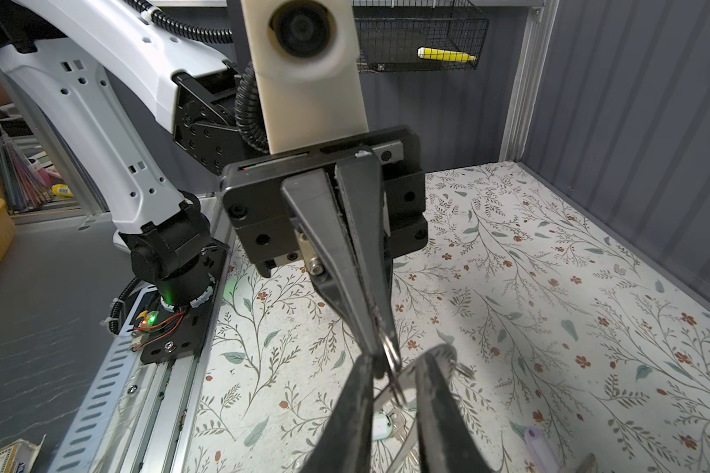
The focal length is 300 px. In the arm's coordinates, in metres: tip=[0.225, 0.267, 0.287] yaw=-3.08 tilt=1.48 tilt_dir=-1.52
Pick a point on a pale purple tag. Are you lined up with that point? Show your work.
Pale purple tag: at (539, 443)
Spot straight below the gripper: below the image
Gap right in the image ≈ 0.163 m
Gap up in the image ≈ 0.084 m
Image right, in the arm's axes = (cos(yaw), sin(yaw)) = (cos(-3.08), sin(-3.08)) = (-0.998, -0.062)
Image up, in the arm's axes = (-sin(yaw), cos(yaw)) = (0.062, -0.998)
Move = gap right × image right + gap up × image up = 0.163 × (-0.998, -0.062) + 0.084 × (0.062, -0.998) = (-0.157, -0.094) m
Target = tip + move = (0.225, 0.267) + (-0.157, -0.094) = (0.068, 0.173) m
Length of the move = √((-0.157)² + (-0.094)²) = 0.183 m
Lined up (within 0.02 m)? 0.183 ≥ 0.02, so no
